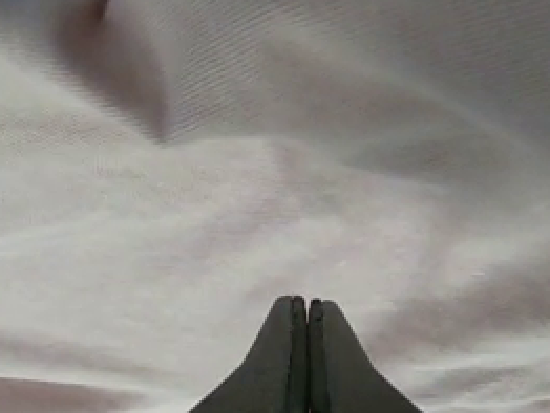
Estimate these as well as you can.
Query: camera to the spot at pixel (x=248, y=231) distance pls
A rough figure will do.
Result: 0.18 meters
Query: How far does the camera sit from the spot at pixel (x=431, y=325)? A rough figure will do.
Result: 0.18 meters
Query: Depth to the spot at pixel (x=74, y=122), please. A rough figure will do.
Result: 0.15 meters
Query: the depth at the spot at pixel (x=15, y=57)? A rough figure will do.
Result: 0.13 meters
Query: What distance is the spot at pixel (x=481, y=403) from the camera at? A rough figure will do.
Result: 0.19 meters
